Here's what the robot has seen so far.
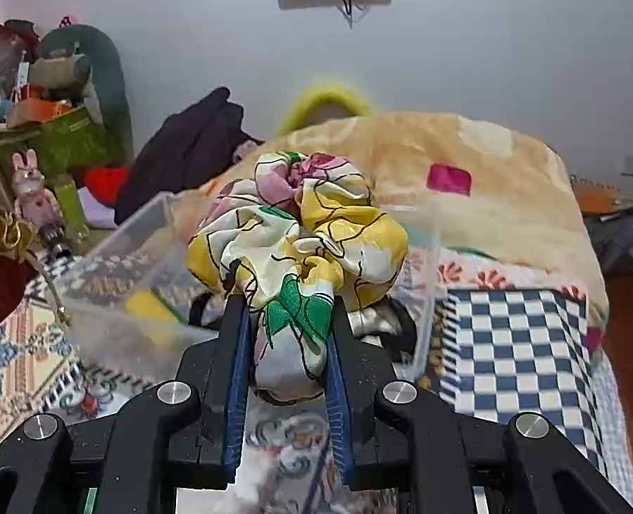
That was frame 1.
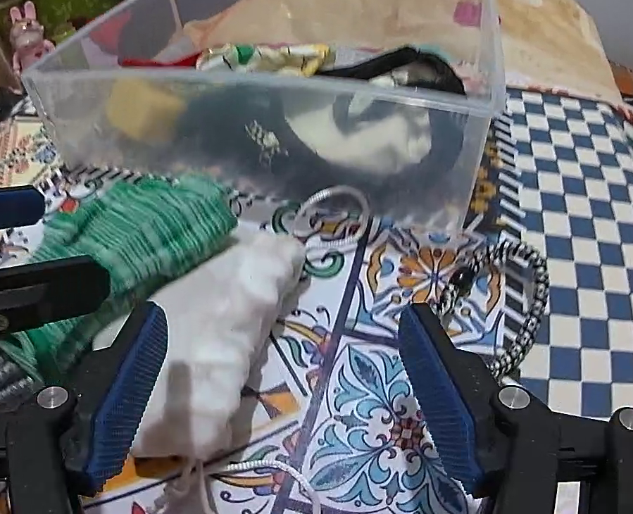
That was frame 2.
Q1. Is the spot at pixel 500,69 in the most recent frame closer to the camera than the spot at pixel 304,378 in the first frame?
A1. No

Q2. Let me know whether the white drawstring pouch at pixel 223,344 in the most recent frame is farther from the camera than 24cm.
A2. No

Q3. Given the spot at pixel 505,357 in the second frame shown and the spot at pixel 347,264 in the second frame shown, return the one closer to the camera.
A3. spot at pixel 505,357 in the second frame shown

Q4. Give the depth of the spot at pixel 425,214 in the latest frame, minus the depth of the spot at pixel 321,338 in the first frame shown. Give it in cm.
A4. 9.0

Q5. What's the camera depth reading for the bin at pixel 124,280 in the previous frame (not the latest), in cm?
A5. 34.9

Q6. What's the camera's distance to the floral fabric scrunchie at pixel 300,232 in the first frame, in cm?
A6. 13.1

